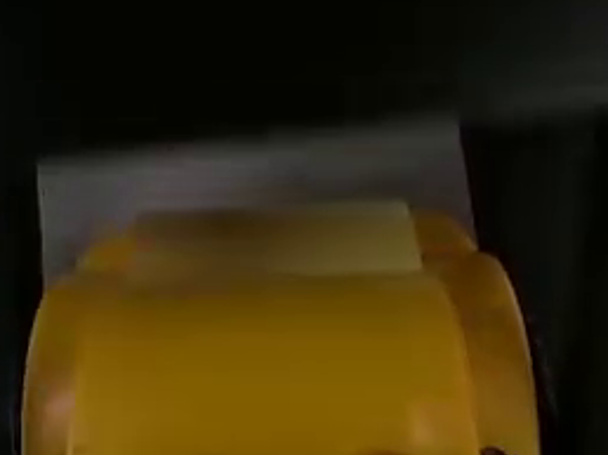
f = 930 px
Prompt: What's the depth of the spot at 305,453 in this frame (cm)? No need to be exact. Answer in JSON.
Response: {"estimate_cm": 7}

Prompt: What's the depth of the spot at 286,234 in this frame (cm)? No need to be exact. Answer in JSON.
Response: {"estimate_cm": 10}

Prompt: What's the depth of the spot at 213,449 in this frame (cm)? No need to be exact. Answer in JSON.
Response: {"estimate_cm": 7}

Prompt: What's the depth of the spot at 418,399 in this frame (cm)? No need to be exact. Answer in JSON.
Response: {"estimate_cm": 7}

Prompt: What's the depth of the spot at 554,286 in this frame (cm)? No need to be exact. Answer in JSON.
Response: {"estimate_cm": 9}

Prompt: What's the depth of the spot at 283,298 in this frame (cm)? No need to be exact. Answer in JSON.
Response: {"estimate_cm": 8}

